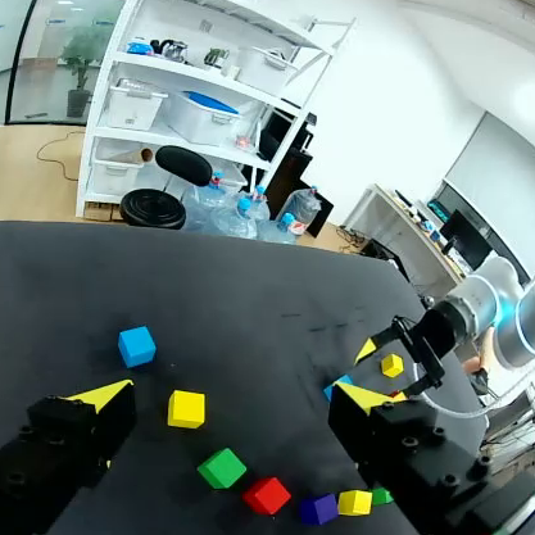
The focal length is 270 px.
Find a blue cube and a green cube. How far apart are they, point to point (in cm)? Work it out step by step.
Blue cube: pixel (137, 348), depth ≈ 25.6 cm
Green cube: pixel (223, 467), depth ≈ 20.7 cm
Gap in the image plane ≈ 13.6 cm
Depth gap = 25.6 − 20.7 = 4.9 cm
Straight-line distance = √(gap in the image plane² + depth gap²) = √(13.6² + 4.9²) = 14.5 cm
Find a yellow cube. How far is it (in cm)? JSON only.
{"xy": [186, 406], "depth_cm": 23.7}
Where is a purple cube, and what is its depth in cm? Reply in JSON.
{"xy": [320, 511], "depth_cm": 19.8}
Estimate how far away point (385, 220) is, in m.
3.084
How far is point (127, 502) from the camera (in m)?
0.172
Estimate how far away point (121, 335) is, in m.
0.258
